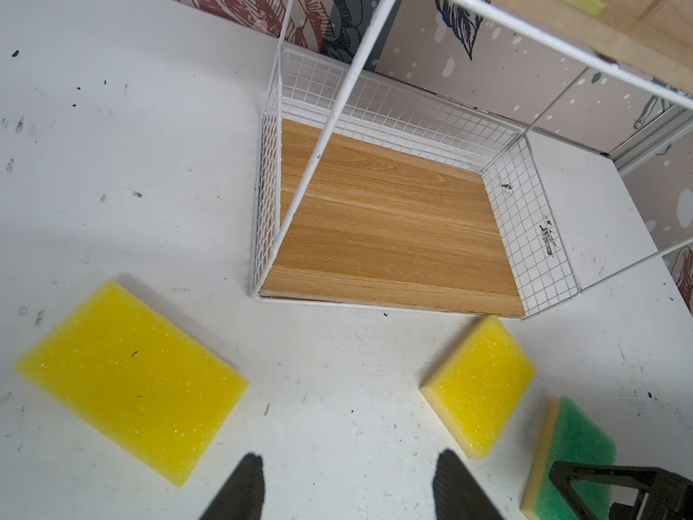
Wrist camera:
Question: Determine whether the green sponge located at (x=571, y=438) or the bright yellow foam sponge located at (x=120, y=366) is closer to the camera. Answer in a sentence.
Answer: The green sponge located at (x=571, y=438) and the bright yellow foam sponge located at (x=120, y=366) differ in depth, and the closer of them is the bright yellow foam sponge.

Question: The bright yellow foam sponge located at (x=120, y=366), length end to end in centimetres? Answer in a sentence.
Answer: In real life, the bright yellow foam sponge located at (x=120, y=366) is about 11.2cm long.

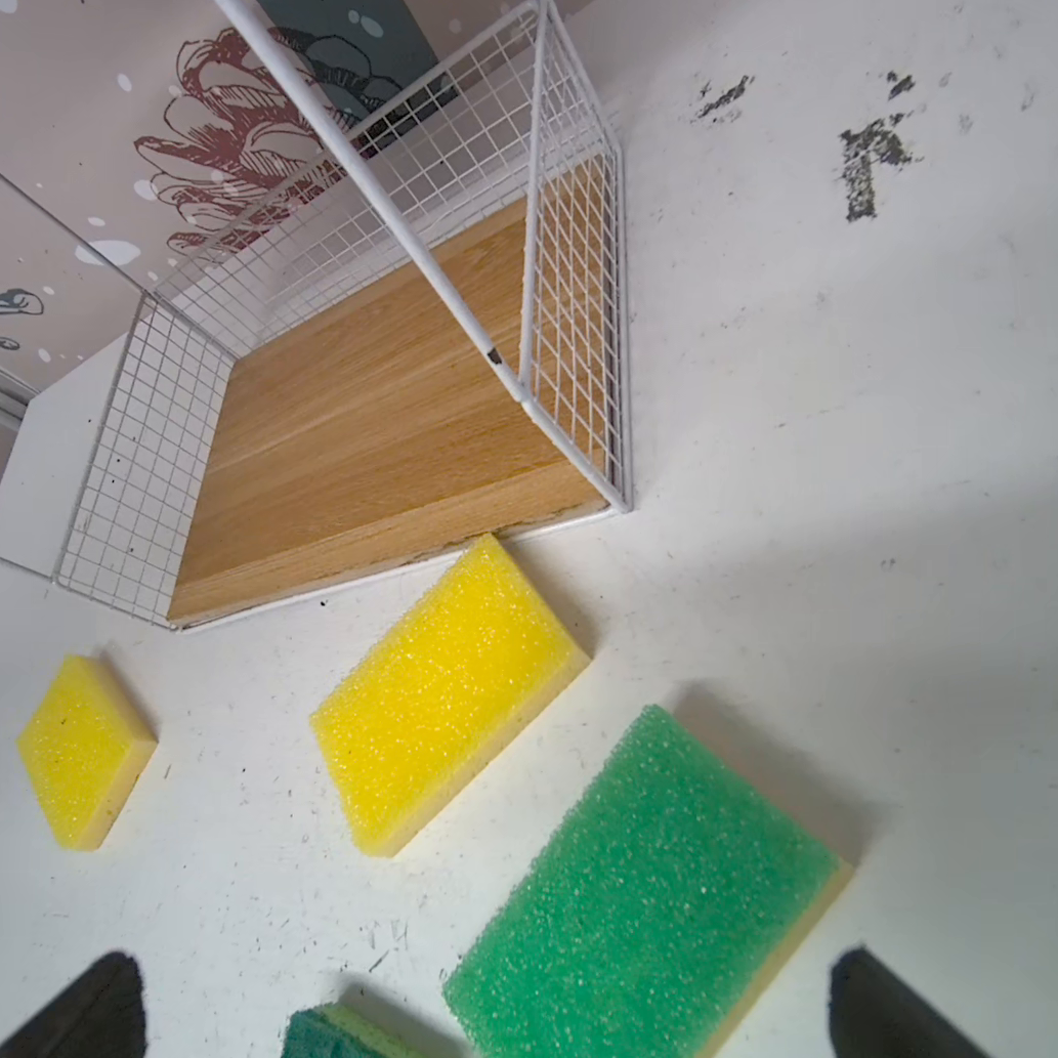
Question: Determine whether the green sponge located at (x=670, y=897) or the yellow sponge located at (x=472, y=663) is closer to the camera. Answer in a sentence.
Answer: The green sponge located at (x=670, y=897) and the yellow sponge located at (x=472, y=663) differ in depth, and the closer of them is the green sponge.

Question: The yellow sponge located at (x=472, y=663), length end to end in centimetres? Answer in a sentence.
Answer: In real life, the yellow sponge located at (x=472, y=663) is about 11.3cm long.

